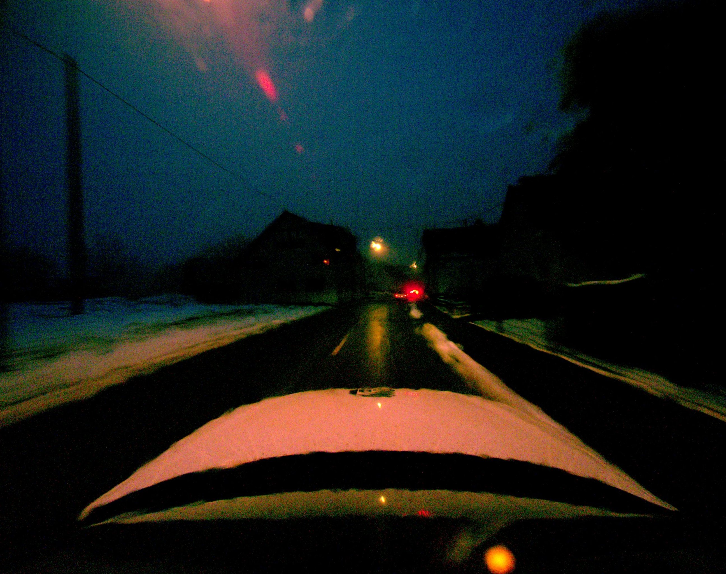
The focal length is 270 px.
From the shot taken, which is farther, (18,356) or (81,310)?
(81,310)

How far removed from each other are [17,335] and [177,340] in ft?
11.8

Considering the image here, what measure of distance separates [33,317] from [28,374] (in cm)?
955

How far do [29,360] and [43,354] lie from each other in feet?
0.89

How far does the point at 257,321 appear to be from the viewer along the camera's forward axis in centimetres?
1140

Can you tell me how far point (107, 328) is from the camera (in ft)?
23.7

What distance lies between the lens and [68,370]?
4.49 meters

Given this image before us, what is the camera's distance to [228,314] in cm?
1133

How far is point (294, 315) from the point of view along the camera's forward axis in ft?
46.6

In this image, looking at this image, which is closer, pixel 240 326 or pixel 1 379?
pixel 1 379

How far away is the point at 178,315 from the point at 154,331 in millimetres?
3037

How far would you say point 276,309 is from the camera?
629 inches

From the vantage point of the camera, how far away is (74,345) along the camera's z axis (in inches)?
222

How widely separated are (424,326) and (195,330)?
7.16 metres

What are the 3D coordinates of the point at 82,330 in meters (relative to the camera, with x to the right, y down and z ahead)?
(-7.28, 1.14, 6.92)

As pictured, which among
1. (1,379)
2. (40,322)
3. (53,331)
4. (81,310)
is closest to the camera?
(1,379)

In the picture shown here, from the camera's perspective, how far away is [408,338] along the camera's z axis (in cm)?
815

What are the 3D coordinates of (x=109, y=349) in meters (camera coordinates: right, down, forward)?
(-5.48, 1.33, 5.74)

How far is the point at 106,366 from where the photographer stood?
4.87m

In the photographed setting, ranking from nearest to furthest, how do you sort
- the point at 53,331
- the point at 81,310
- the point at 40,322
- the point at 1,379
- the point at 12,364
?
1. the point at 1,379
2. the point at 12,364
3. the point at 53,331
4. the point at 40,322
5. the point at 81,310

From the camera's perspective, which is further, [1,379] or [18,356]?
[18,356]

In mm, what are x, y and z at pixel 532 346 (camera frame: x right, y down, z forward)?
(3684, 1350, 6106)

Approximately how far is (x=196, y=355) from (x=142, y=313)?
7009mm
